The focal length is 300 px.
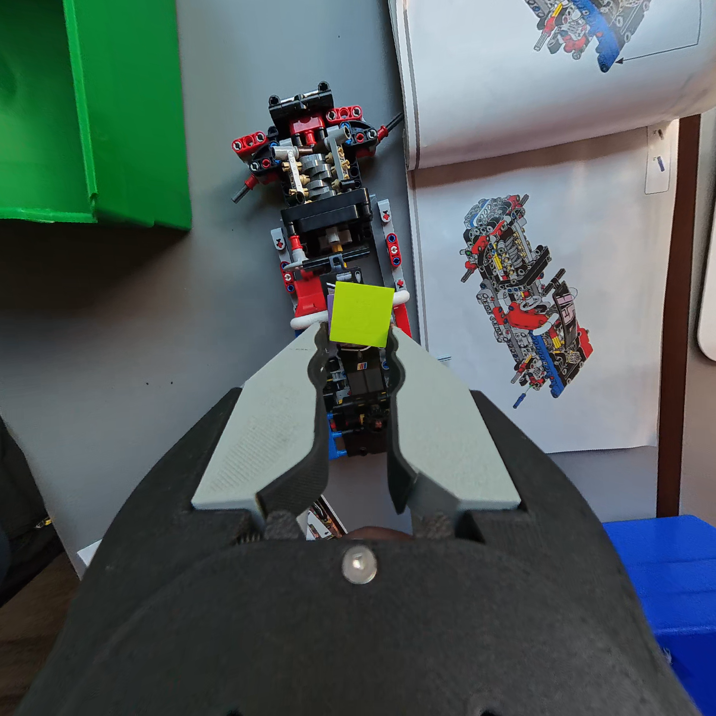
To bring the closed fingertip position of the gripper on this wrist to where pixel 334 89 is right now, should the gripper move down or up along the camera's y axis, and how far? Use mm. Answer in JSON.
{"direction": "up", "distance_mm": 177}

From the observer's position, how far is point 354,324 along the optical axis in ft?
0.440

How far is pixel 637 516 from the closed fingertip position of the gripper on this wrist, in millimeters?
341

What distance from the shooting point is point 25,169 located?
0.224 m

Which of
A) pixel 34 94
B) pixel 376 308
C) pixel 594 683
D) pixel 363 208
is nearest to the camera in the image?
pixel 594 683

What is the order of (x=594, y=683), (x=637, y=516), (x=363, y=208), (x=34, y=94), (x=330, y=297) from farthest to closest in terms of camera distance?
(x=637, y=516)
(x=34, y=94)
(x=363, y=208)
(x=330, y=297)
(x=594, y=683)

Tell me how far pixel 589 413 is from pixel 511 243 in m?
0.161

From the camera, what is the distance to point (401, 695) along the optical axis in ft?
0.123

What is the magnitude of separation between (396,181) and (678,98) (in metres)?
0.171

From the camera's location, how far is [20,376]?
26.2 cm

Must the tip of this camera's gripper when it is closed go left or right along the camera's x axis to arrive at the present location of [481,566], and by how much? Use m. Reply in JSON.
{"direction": "right", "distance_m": 0.021}

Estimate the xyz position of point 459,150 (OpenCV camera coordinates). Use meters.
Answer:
(0.067, -0.136, 0.197)

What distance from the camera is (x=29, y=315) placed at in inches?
9.86

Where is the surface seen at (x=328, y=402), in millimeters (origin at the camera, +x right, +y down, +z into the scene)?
(-21, 32, 217)

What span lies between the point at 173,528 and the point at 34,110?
327mm

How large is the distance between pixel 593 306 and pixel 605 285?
0.058 ft

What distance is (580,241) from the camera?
228 millimetres

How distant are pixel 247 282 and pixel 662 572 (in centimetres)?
39.1

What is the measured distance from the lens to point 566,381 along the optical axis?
0.255m

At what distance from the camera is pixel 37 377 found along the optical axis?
0.861 feet

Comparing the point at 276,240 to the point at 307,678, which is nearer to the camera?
the point at 307,678

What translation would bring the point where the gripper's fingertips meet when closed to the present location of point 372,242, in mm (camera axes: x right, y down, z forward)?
(12, -75, 79)

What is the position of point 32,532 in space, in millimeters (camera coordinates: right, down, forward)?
(-305, 163, 281)

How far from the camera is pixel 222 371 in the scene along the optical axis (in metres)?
0.261

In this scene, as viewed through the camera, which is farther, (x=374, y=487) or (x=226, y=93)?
(x=374, y=487)

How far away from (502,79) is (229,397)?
0.233m
